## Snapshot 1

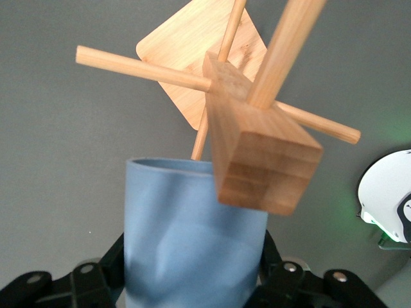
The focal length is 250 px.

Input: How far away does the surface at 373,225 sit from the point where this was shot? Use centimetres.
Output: 53.2 cm
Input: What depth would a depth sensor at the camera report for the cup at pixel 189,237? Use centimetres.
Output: 9.7 cm
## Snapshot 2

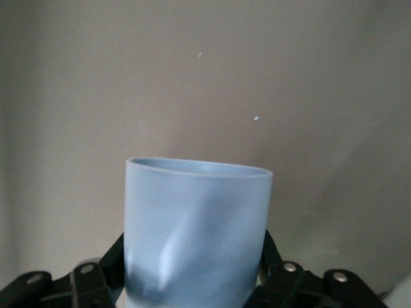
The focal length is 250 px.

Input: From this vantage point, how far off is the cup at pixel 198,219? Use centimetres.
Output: 12.5 cm
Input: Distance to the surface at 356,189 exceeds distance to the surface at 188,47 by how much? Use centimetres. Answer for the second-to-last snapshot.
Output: 12.8 cm
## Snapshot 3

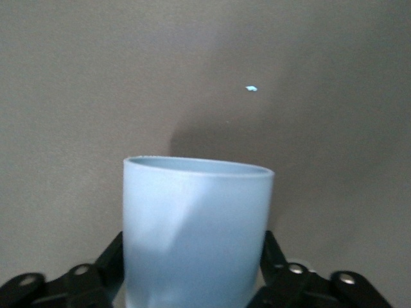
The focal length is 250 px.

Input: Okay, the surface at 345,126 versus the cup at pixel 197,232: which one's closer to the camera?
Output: the cup at pixel 197,232
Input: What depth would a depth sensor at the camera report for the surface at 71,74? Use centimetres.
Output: 16.8 cm
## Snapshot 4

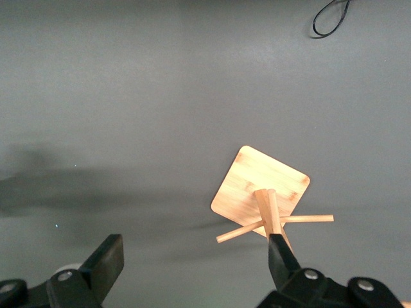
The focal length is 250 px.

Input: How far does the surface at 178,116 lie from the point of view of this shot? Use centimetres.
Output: 52.3 cm
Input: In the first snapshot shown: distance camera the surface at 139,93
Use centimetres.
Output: 39.6 cm
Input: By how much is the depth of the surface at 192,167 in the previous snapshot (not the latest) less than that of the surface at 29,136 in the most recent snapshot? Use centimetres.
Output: 38.7 cm
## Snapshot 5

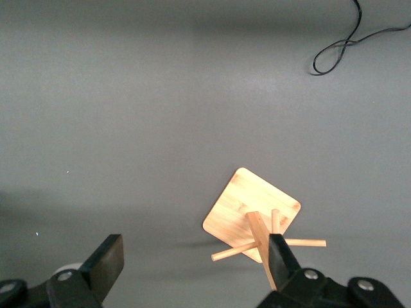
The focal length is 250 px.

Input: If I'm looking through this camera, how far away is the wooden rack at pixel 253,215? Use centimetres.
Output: 52.0 cm
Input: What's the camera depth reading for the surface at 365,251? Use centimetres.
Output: 55.2 cm
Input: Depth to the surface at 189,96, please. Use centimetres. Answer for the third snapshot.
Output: 17.6 cm
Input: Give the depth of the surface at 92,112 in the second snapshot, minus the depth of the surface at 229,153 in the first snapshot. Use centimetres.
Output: 45.3 cm
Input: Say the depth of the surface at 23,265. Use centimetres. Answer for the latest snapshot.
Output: 56.4 cm
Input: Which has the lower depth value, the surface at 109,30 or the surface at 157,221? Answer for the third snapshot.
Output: the surface at 157,221
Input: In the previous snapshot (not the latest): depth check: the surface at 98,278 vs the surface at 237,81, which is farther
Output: the surface at 237,81
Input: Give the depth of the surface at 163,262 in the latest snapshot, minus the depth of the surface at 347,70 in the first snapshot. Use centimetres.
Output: 16.7 cm
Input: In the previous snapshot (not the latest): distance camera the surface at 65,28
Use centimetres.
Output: 50.8 cm
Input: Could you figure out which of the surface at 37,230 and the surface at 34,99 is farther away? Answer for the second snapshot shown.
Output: the surface at 37,230
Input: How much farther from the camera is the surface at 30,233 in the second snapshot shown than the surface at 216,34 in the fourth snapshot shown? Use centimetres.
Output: 24.8 cm
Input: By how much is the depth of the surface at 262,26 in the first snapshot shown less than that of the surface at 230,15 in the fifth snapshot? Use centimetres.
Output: 15.3 cm
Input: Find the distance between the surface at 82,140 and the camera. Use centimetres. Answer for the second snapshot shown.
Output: 55.9 cm
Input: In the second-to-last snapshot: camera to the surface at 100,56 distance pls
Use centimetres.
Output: 51.3 cm
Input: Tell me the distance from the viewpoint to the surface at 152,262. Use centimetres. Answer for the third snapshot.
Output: 10.5 cm
